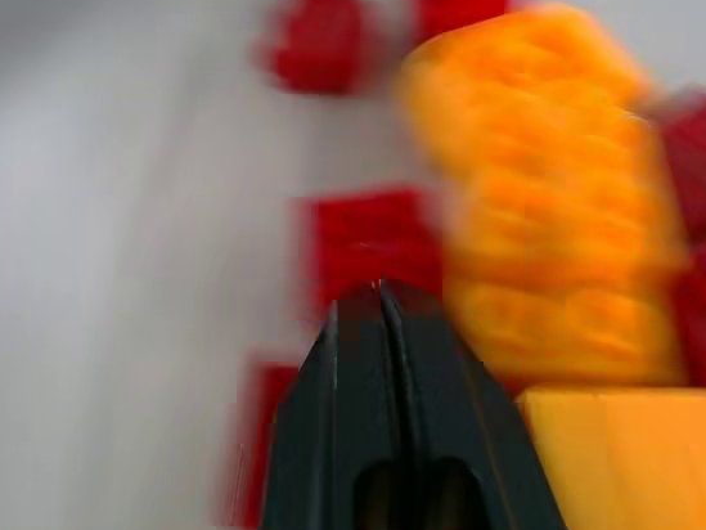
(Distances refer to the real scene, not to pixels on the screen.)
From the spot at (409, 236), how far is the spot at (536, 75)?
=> The distance of the spot at (409, 236) from the spot at (536, 75) is about 5.3 centimetres.
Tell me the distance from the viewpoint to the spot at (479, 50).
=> The spot at (479, 50) appears at a camera distance of 13.2 centimetres.
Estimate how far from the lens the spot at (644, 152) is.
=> From where the picture was taken, the spot at (644, 152) is about 11.8 centimetres away.
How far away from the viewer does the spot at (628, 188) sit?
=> The camera sees the spot at (628, 188) at a depth of 11.2 centimetres.
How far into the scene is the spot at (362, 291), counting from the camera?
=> The spot at (362, 291) lies at roughly 8.7 centimetres from the camera.
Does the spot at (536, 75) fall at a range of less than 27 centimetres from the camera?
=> yes
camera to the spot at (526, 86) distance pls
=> The distance between the camera and the spot at (526, 86) comes out to 12.4 centimetres.
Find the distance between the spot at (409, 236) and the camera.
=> In camera coordinates, the spot at (409, 236) has a depth of 11.7 centimetres.
